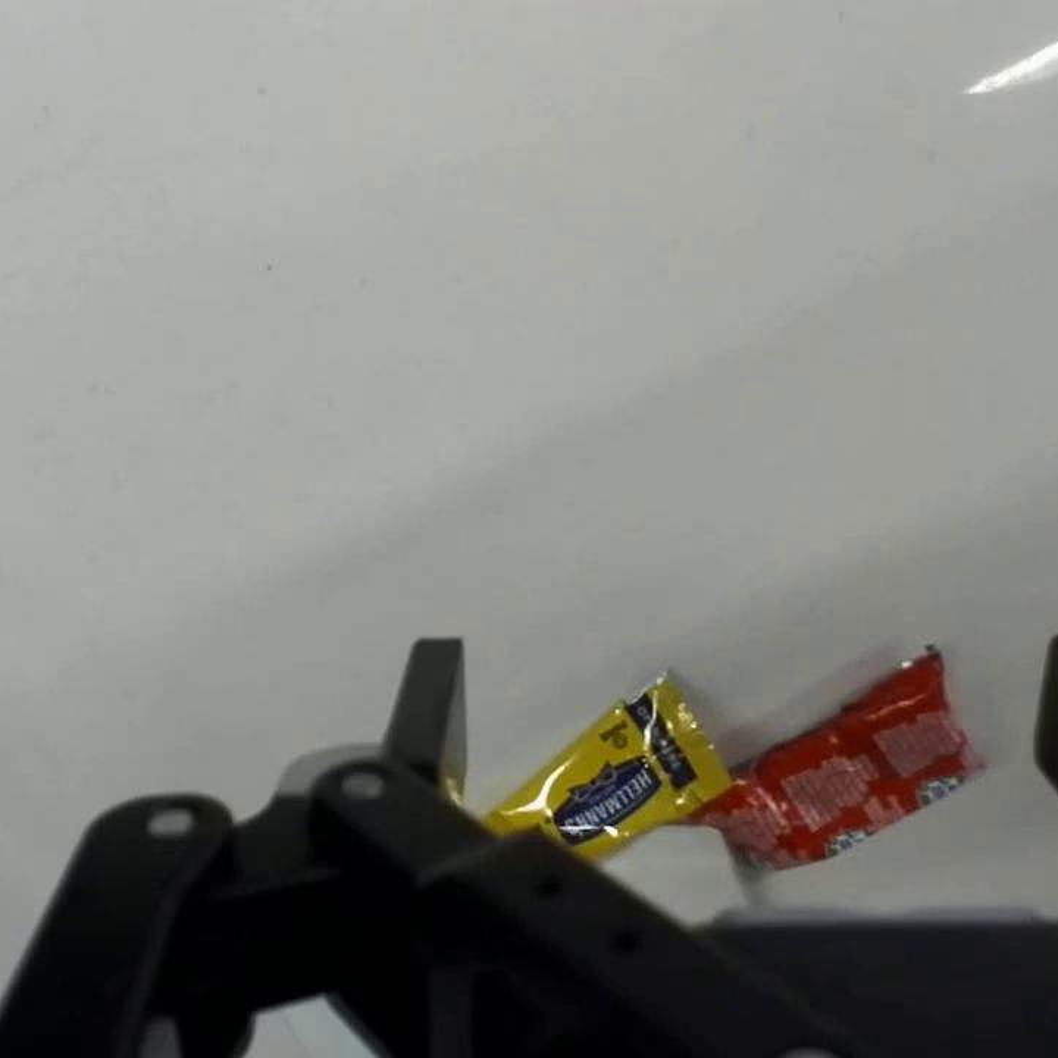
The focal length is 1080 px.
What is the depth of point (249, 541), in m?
0.23
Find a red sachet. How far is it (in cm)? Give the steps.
Location: (848, 776)
Endpoints: (734, 848), (951, 712)
Apparent size = √((951 − 734)² + (848 − 712)²) = 256 px
Actual size ≈ 5.7 cm
Depth = focal length × actual size ÷ apparent size = 1080 × 5.7 ÷ 256 = 24.0 cm
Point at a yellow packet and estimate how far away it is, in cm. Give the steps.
Location: (632, 776)
Endpoints: (573, 742), (632, 839)
Apparent size = √((632 − 573)² + (839 − 742)²) = 114 px
Actual size ≈ 2.5 cm
Depth = focal length × actual size ÷ apparent size = 1080 × 2.5 ÷ 114 = 23.7 cm
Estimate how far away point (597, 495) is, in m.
0.23
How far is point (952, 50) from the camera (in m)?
0.20
